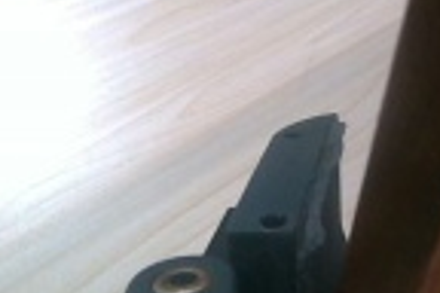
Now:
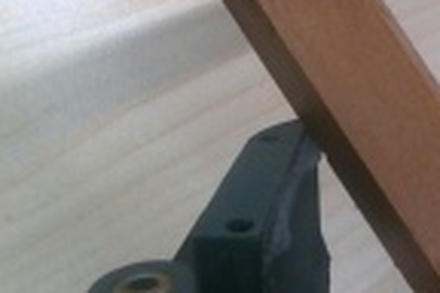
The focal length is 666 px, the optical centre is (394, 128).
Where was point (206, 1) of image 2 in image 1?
[75, 230]
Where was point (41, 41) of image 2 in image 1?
out of view
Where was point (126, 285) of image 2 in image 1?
on the gripper
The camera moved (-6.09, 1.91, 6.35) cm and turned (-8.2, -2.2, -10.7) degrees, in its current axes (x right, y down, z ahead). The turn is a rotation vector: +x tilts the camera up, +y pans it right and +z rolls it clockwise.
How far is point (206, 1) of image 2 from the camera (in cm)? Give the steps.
Match in image 1: (75, 230)
Lens distortion: small
With the camera's turn undone = (75, 230) rotated by (8.2, 2.2, 10.7) degrees = (103, 76)
Disparity in x = 103 - 206 = -103 px
Pixels from centre = 103 - 394 = -291 px
Depth = (focal length * move right - pixels from centre * move ahead) / disparity = (666 * (-6.09) - (-291) * 6.35) / (-103) = (-4055.94 - (-1847.85)) / (-103) = -2208.09 / (-103) = 21.4 cm
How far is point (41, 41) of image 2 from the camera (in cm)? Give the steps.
Match in image 1: out of view, so can't triangulate
Estimated depth: about 18.2 cm
